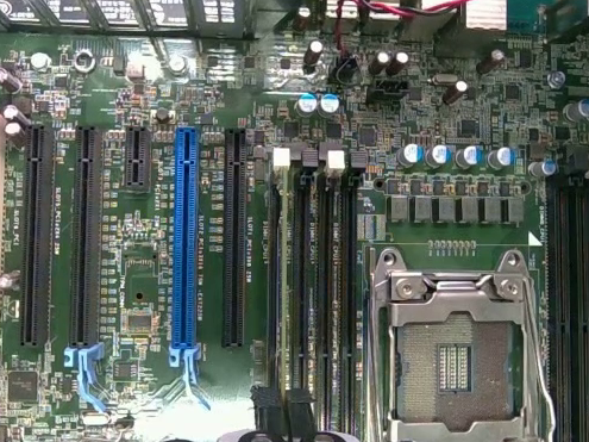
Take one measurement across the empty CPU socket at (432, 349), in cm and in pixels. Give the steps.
Real size: about 7.6 cm
Edge pixels: (369, 348), (538, 353)
Size in pixels = sqrt((538 - 369)^2 + (353 - 348)^2) = 169 px
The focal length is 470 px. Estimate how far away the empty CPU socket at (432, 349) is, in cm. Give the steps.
Distance from the camera = focal length * real size / size in pixels = 470 * 7.6 / 169 = 21.1 cm
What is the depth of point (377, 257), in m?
0.21
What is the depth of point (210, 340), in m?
0.20
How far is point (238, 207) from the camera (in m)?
0.20
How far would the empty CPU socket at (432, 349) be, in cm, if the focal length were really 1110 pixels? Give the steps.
Distance from the camera = focal length * real size / size in pixels = 1110 * 7.6 / 169 = 49.9 cm
